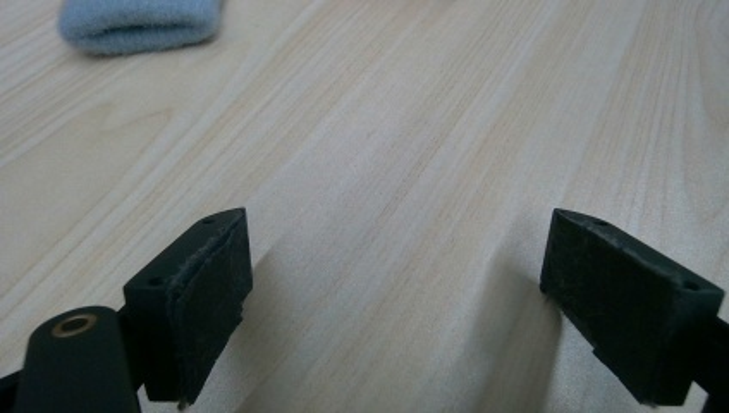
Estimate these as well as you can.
pixel (487,81) range from camera	14.1 centimetres
depth reading for pixel (704,166)	12.3 centimetres
pixel (704,166)–pixel (289,281) distance	13.9 centimetres
lens-to-pixel (667,83) distance	14.1 centimetres
Distance (pixel (428,124), pixel (667,83))	9.5 centimetres
pixel (533,95) z-depth	13.8 centimetres
depth at pixel (289,281)	10.5 centimetres
pixel (655,61) range from camera	14.7 centimetres
